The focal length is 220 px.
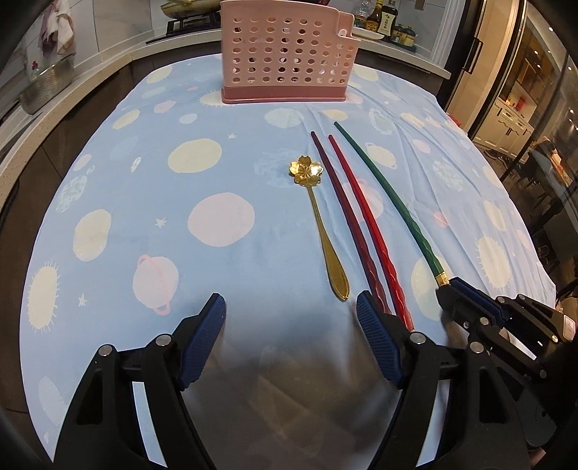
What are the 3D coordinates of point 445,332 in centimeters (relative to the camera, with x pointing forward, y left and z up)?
(12.2, -11.4, -7.1)

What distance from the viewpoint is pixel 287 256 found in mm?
143

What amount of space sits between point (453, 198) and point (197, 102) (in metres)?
0.34

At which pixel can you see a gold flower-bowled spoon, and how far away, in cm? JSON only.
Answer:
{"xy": [314, 202], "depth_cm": 16.9}

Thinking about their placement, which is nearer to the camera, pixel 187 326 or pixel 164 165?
pixel 187 326

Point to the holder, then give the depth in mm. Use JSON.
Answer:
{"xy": [285, 54], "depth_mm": 205}

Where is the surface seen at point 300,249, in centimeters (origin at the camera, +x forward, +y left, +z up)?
(14.7, -0.8, -0.9)

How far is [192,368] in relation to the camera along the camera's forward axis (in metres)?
0.07

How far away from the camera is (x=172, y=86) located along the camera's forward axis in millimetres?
284

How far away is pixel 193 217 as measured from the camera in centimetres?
15.1

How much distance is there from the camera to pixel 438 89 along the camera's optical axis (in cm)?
70.6

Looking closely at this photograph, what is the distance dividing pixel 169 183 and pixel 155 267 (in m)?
0.08

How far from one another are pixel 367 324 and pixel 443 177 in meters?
0.22

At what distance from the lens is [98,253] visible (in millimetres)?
126

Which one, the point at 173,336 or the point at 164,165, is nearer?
the point at 173,336

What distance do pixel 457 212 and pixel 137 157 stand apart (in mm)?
343

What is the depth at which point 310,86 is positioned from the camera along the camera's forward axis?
254 millimetres

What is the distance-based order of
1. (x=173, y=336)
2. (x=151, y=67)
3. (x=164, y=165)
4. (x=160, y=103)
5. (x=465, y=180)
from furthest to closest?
(x=151, y=67)
(x=160, y=103)
(x=465, y=180)
(x=164, y=165)
(x=173, y=336)

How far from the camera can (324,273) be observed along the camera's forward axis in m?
0.14
